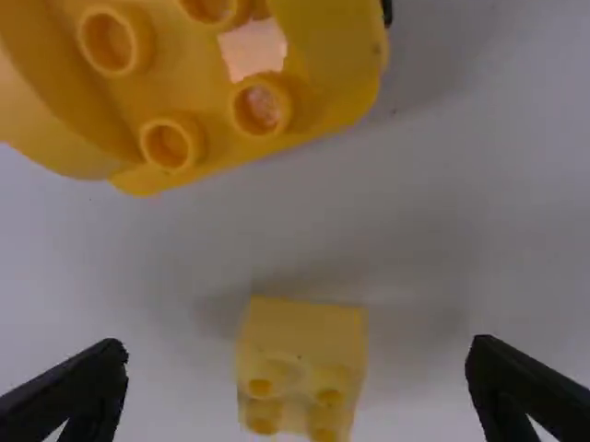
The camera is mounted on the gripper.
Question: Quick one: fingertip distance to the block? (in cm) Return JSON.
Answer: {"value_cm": 1.1}

